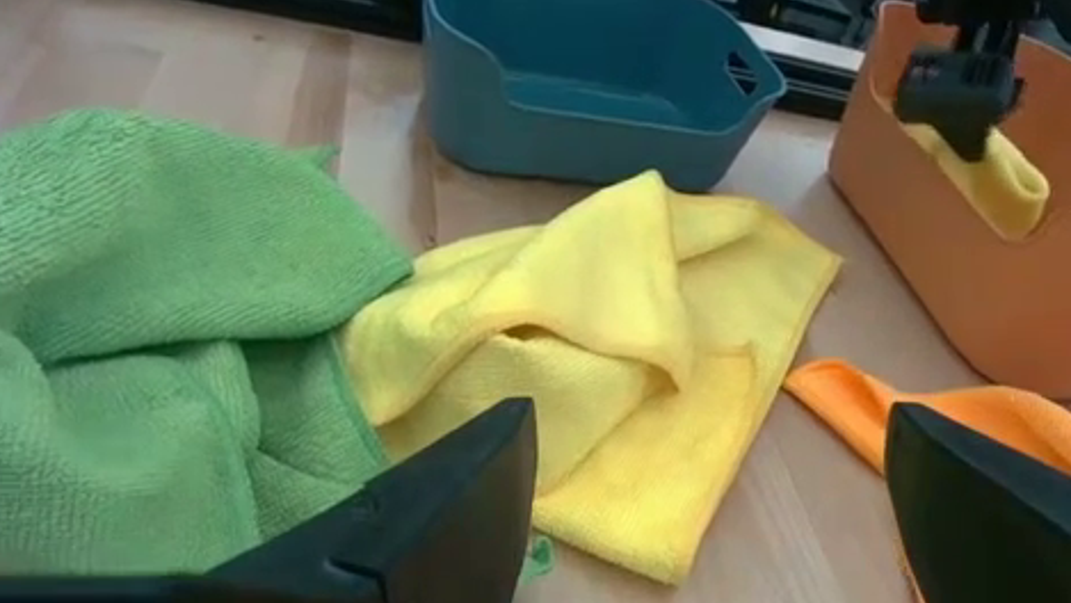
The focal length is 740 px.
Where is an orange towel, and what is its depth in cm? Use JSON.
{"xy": [1015, 416], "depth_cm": 32.9}
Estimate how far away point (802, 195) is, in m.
0.502
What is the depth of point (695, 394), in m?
0.307
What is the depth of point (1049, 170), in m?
0.539
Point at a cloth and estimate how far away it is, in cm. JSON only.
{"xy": [151, 256], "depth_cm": 22.8}
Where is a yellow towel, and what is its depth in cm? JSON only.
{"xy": [624, 314], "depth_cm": 28.3}
